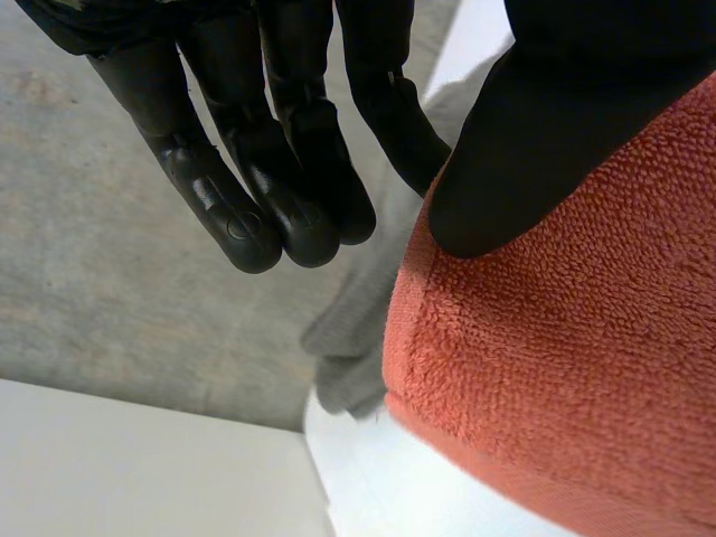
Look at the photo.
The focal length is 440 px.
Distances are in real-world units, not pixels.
straight-line distance the point at [279, 415] to the point at [328, 515]: 190 millimetres.
depth reading for the point at [328, 515]: 471 millimetres.
estimated depth of the point at [338, 515]: 454 millimetres.
the point at [126, 322] depth value: 535 millimetres.
viewer distance to the point at [196, 269]: 547 millimetres.
direct distance the point at [110, 184]–the point at [338, 515]: 439 millimetres.
viewer distance to the point at [279, 415]: 633 millimetres.
nearest to cam (the point at [110, 184]|the point at [191, 364]): The point at [110, 184].
